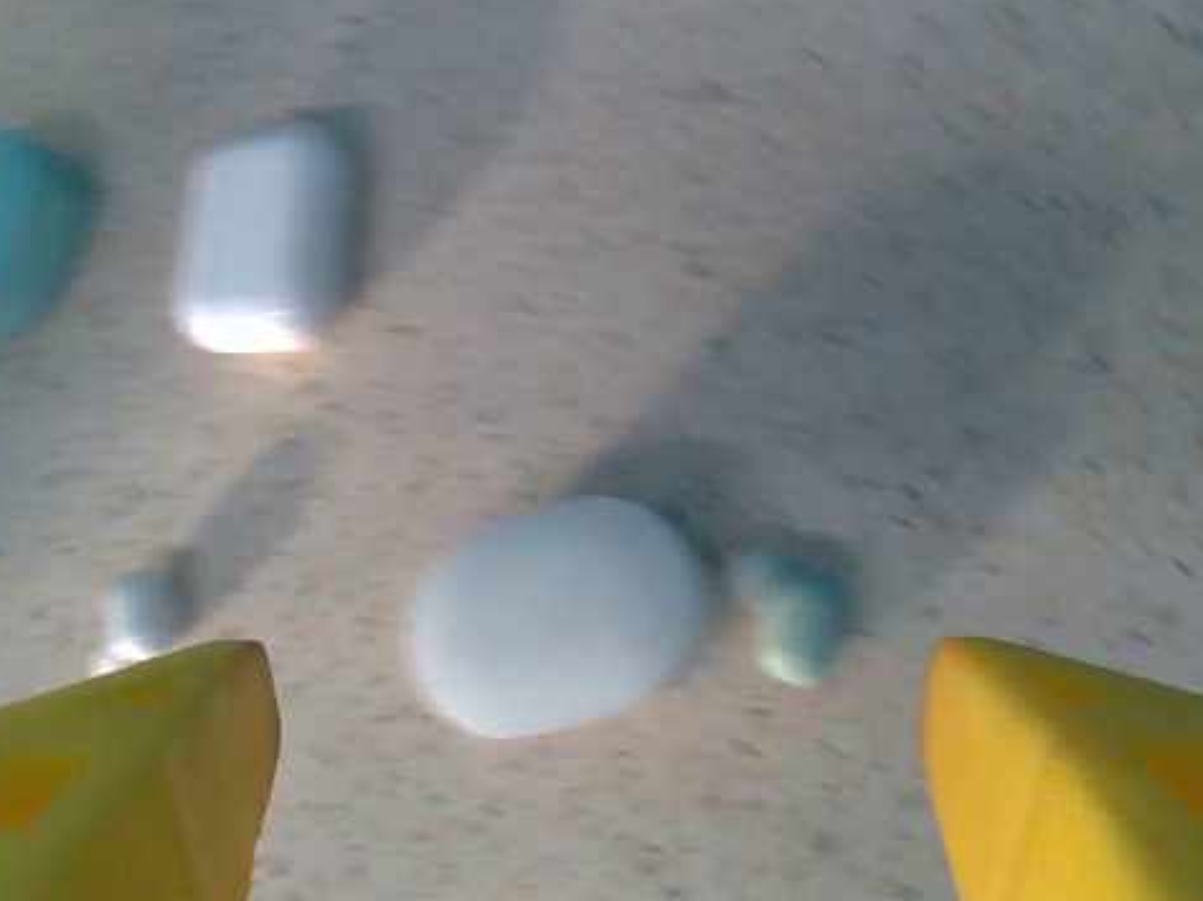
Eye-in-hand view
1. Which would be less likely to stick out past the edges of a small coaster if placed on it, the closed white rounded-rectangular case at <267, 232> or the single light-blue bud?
the single light-blue bud
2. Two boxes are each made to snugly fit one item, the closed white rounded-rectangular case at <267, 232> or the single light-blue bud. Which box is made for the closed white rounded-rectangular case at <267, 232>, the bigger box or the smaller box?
the bigger box
